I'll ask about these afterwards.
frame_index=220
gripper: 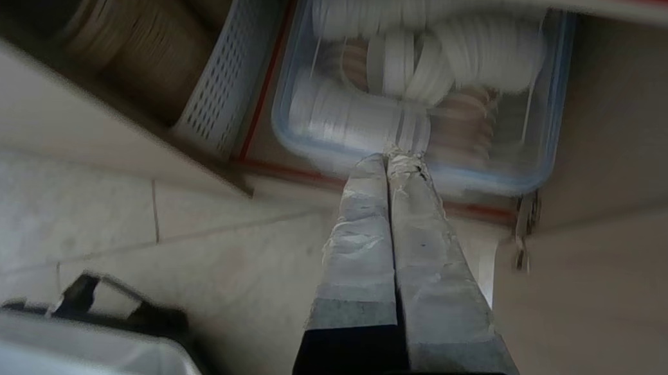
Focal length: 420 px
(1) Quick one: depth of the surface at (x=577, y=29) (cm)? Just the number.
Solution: 46.4
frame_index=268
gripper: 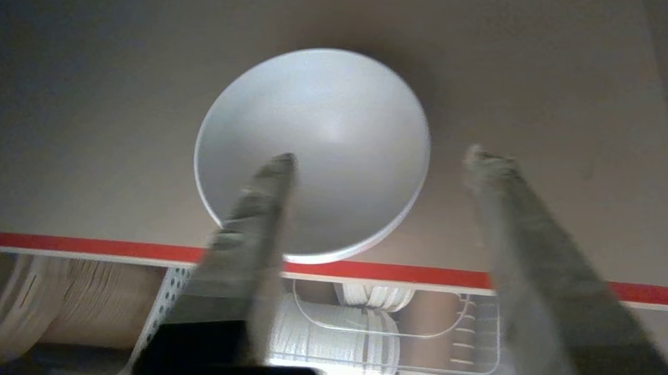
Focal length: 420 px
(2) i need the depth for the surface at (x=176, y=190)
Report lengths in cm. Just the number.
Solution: 28.0
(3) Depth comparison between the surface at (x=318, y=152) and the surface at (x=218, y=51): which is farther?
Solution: surface at (x=218, y=51)
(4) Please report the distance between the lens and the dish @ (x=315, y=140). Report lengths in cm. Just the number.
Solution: 26.1
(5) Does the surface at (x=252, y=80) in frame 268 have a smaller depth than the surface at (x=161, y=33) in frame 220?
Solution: yes
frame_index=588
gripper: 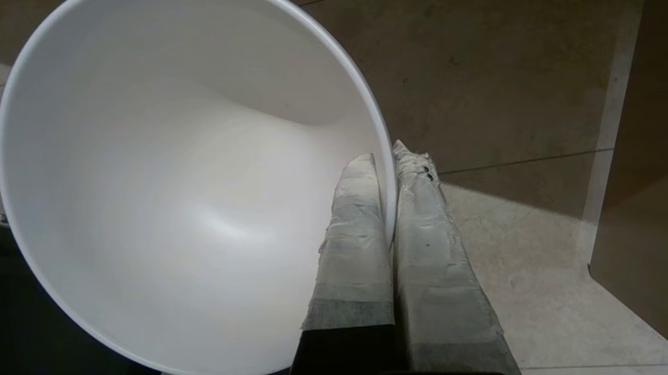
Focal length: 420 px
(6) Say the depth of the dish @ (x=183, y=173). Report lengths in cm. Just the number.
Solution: 16.5
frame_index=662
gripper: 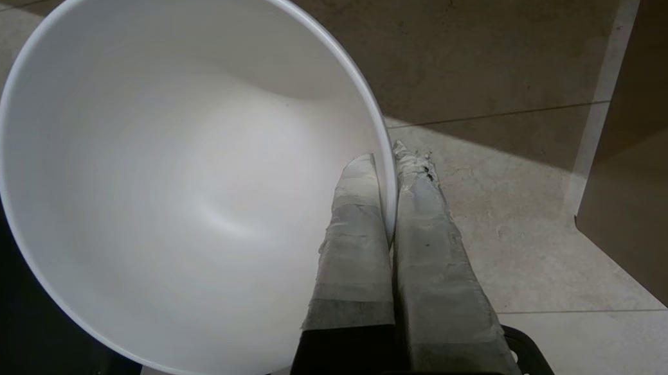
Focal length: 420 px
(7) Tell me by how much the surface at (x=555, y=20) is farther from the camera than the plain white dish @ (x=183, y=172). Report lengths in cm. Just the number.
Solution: 44.8
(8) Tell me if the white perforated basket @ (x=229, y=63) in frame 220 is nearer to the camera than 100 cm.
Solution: yes
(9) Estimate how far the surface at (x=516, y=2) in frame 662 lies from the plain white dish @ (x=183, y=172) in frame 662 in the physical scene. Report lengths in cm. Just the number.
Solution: 63.9
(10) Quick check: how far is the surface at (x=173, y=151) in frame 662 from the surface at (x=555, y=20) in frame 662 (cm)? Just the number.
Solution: 65.1
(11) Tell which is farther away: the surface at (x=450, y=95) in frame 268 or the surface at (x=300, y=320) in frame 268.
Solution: surface at (x=300, y=320) in frame 268
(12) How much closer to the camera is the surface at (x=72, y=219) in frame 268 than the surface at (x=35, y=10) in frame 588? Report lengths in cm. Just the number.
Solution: 65.1
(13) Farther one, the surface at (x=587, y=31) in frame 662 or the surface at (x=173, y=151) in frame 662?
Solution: surface at (x=587, y=31) in frame 662
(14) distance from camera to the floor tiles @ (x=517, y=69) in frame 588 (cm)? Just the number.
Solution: 65.6
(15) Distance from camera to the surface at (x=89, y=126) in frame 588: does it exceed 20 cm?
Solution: no
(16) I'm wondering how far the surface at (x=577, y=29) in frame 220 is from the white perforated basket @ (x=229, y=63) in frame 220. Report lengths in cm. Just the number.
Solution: 43.1
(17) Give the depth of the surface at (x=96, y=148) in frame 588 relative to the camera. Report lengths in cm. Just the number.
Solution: 14.5
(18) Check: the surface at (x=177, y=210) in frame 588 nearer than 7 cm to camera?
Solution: no
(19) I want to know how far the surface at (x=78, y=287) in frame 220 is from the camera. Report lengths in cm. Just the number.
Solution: 54.5
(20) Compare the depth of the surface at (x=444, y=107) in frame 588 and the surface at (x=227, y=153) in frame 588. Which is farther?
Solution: surface at (x=444, y=107) in frame 588
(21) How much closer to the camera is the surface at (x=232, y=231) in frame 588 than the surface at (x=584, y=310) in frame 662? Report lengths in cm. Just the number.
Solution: 49.9
